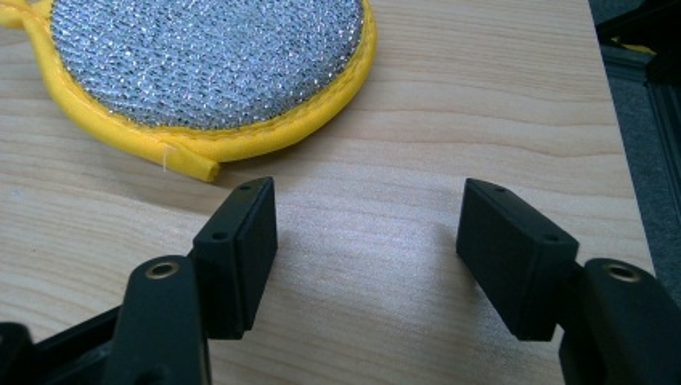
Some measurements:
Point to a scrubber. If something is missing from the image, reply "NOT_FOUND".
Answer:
[209, 55]
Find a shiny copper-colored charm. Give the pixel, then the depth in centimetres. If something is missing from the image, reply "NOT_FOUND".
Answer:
NOT_FOUND
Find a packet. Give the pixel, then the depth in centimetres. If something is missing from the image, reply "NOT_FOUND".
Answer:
NOT_FOUND
